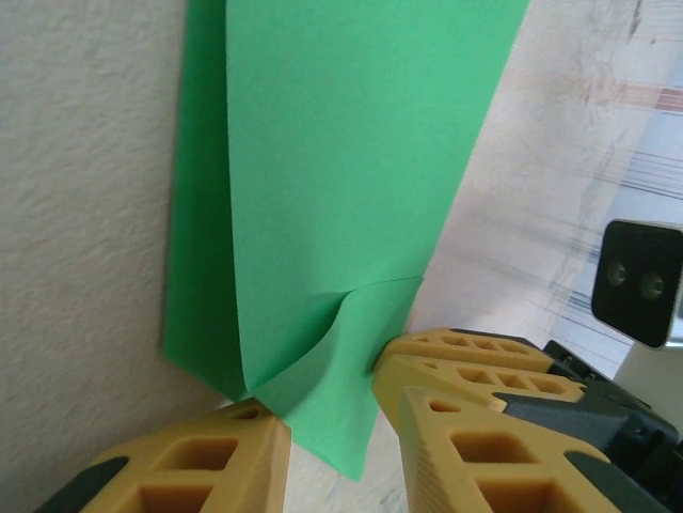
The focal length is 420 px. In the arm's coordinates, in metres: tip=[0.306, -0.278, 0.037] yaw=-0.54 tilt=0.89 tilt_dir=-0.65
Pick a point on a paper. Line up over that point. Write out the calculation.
Paper: pixel (342, 160)
Where the gripper would land: (294, 374)
Error right in the picture: about 0.020 m
Error up in the picture: about 0.049 m
Picture right, in the arm's axes = (cos(yaw), sin(yaw)) = (cos(-0.54), sin(-0.54)) = (0.858, -0.514)
Picture up, in the arm's axes = (-sin(yaw), cos(yaw)) = (0.514, 0.858)
Move = error right * picture right + error up * picture up = 0.020 * (0.858, -0.514) + 0.049 * (0.514, 0.858) = (0.042, 0.032) m
Goal = tip + move = (0.306, -0.278) + (0.042, 0.032) = (0.348, -0.246) m
Distance to move = sqrt(0.042^2 + 0.032^2) = 0.053 m
Already lined up (within 0.02 m)? 0.053 >= 0.02, so no
